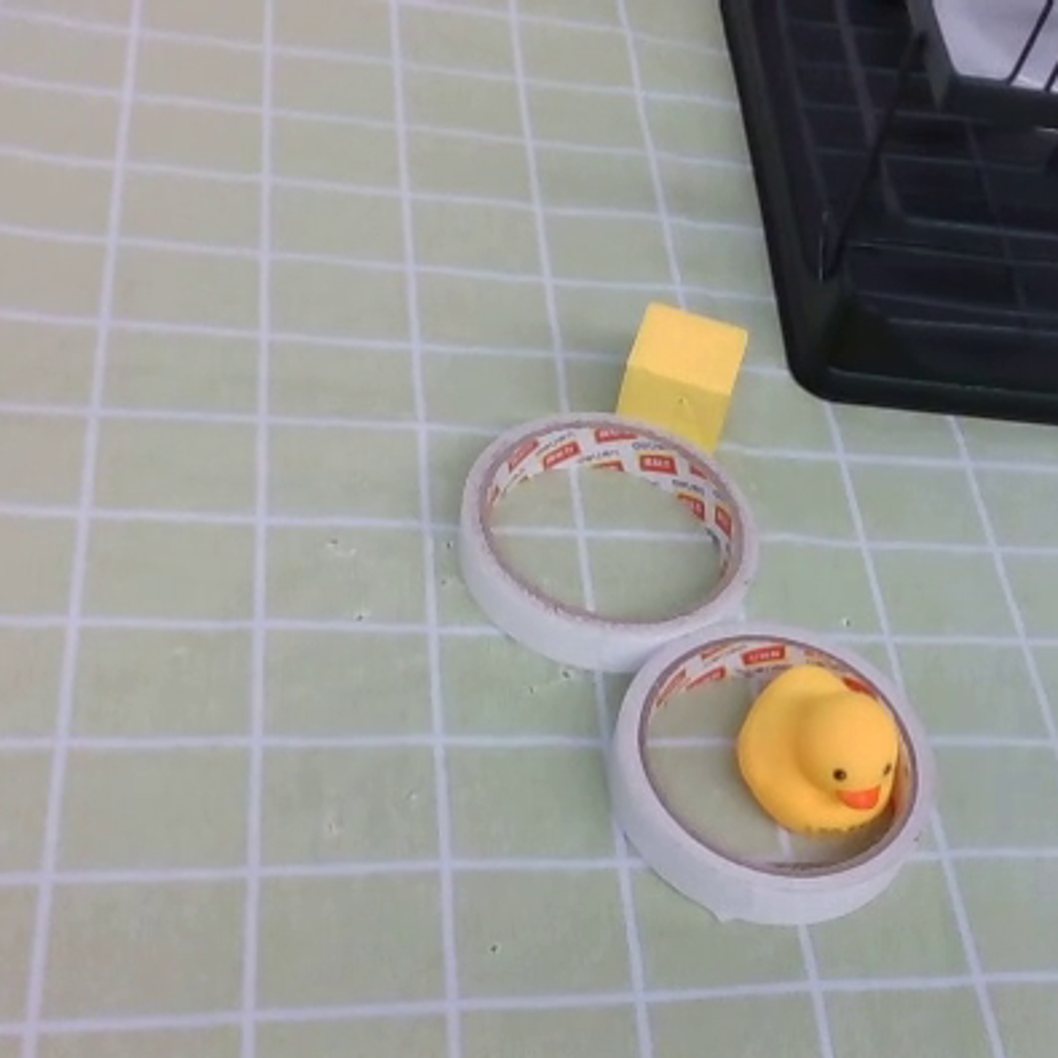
To swap the duck and the tape roll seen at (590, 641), which way should someone at the camera slide the duck, right or left? -> left
Is a small cleared corner of the counter enough for the tape roll if it's enough for the duck? -> no
From the camera's view, is it untrue that the tape roll is not to the right of the duck? -> no
